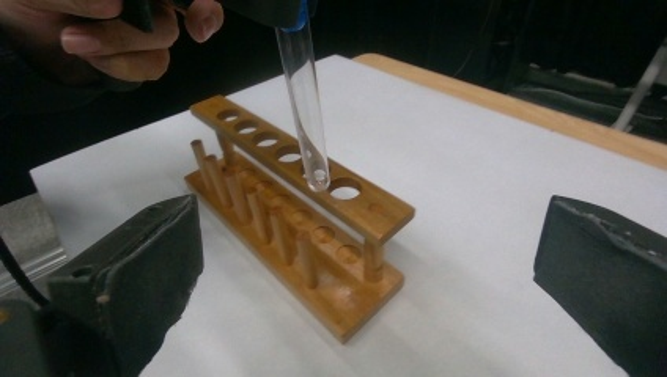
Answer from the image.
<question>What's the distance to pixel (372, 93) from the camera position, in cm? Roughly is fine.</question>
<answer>about 53 cm</answer>
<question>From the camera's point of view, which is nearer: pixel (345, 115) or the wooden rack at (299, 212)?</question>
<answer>the wooden rack at (299, 212)</answer>
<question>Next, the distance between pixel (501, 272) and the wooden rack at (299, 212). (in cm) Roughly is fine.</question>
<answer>about 18 cm</answer>
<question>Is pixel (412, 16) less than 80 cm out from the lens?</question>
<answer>no</answer>
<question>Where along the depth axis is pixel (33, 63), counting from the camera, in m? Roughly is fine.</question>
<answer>about 0.19 m</answer>
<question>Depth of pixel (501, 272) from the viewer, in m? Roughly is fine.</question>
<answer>about 0.27 m</answer>
